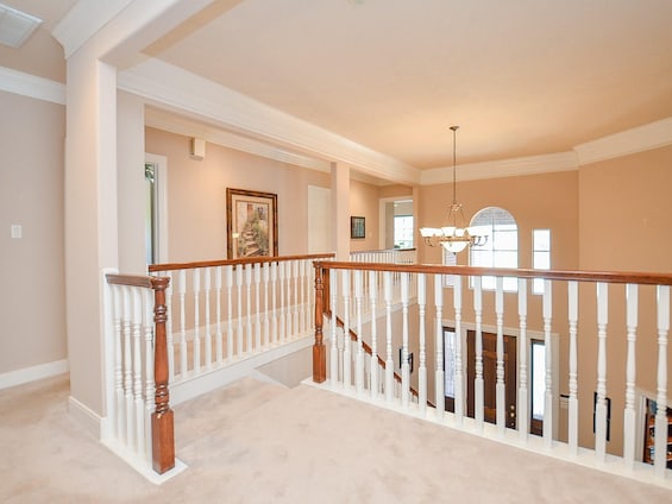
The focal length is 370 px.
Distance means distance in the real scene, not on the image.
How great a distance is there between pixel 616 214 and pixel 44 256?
6368mm

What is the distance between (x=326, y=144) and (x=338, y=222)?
1.06 meters

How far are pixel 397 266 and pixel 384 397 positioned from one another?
0.91m

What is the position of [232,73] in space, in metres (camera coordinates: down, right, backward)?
(-1.47, -0.85, -3.05)

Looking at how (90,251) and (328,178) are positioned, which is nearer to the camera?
(90,251)

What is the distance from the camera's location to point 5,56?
2602mm

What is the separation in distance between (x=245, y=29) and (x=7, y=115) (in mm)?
2035

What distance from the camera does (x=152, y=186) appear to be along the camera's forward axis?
4.08 meters

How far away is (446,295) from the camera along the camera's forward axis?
7.16 metres

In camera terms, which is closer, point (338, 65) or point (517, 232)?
point (338, 65)

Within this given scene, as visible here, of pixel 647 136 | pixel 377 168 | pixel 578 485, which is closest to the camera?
pixel 578 485

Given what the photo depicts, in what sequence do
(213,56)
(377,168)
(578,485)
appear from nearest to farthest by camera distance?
1. (578,485)
2. (213,56)
3. (377,168)

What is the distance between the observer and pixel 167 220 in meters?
4.07

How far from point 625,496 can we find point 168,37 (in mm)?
3557

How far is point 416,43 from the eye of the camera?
2636 mm

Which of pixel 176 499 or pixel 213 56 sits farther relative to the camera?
pixel 213 56

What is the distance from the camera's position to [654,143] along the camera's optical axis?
14.4 feet

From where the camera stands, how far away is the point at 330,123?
436 centimetres

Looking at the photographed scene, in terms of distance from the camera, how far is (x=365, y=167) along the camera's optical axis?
5.62 meters

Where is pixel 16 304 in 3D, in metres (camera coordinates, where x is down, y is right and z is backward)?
(0.42, -2.54, -2.95)

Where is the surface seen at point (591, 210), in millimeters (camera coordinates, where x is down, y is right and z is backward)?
(-588, 3667, -5306)

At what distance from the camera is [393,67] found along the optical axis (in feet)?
9.78

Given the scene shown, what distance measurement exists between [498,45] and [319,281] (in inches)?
84.9
